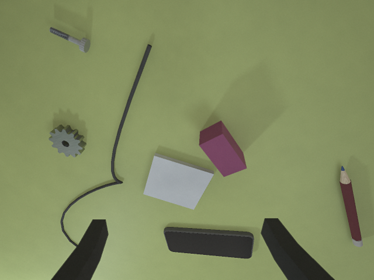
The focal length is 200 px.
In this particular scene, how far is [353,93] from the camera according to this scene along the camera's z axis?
0.187 m

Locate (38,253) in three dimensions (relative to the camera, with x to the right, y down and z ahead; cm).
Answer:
(-36.9, 28.4, 45.7)

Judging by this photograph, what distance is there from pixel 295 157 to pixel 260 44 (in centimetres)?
12.8

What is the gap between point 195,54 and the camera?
0.176m

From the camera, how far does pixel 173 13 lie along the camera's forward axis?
0.160m

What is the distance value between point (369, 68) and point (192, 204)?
0.745 feet

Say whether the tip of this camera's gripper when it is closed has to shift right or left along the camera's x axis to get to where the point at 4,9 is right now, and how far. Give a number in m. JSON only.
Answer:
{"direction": "left", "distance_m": 0.163}

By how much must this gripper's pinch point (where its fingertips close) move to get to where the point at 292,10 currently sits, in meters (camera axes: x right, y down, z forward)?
(0.078, -0.153, 0.024)

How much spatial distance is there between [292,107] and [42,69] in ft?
0.828

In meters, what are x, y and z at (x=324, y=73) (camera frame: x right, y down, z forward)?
(0.113, -0.055, 0.179)

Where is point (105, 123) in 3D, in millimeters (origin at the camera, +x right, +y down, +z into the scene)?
(-97, -19, 225)

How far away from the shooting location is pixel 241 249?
0.328m

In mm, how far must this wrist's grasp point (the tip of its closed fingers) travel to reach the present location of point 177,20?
158

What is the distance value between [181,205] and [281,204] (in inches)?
5.27

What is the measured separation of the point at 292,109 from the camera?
19.9cm

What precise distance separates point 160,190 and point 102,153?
95 mm

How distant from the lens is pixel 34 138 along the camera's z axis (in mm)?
247

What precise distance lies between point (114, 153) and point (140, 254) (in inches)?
10.32

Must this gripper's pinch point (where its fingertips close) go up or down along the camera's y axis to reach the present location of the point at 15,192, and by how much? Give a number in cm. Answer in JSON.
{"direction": "down", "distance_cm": 3.7}

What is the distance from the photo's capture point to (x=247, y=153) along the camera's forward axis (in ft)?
0.760

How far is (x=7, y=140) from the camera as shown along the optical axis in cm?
25.3

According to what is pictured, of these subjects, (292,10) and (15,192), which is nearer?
(292,10)

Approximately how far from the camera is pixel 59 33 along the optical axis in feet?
0.542

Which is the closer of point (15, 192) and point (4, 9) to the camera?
point (4, 9)
